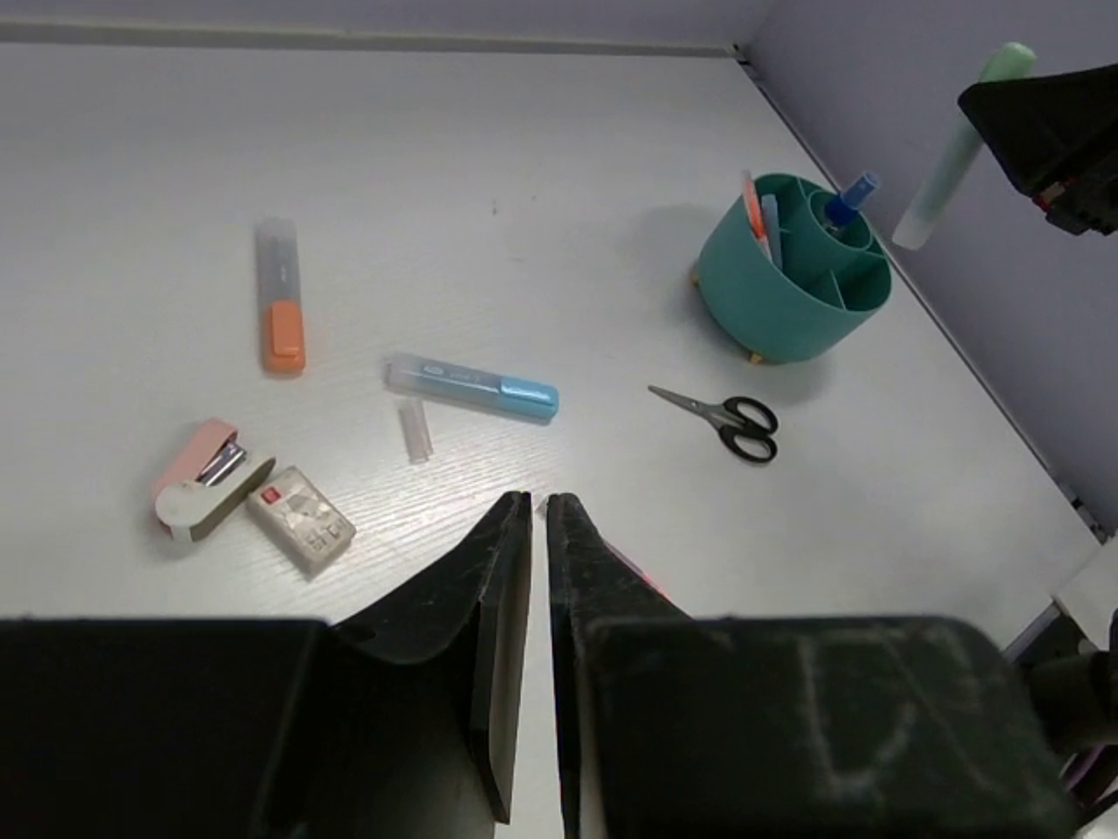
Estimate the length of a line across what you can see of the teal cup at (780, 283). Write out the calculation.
Physical span ≈ 10.7 cm
Edges: (732, 335), (828, 233)
Span in the image = √((828 − 732)² + (335 − 233)²) = 140 px
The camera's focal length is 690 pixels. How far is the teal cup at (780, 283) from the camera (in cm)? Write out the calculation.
Distance = focal length × physical span ÷ span in the image = 690 × 10.7 ÷ 140 = 52.7 cm
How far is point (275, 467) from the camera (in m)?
0.394
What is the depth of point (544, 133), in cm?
64.0
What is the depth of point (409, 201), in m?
0.532
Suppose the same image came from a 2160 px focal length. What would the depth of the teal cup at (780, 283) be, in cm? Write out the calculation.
Distance = focal length × physical span ÷ span in the image = 2160 × 10.7 ÷ 140 = 165.1 cm
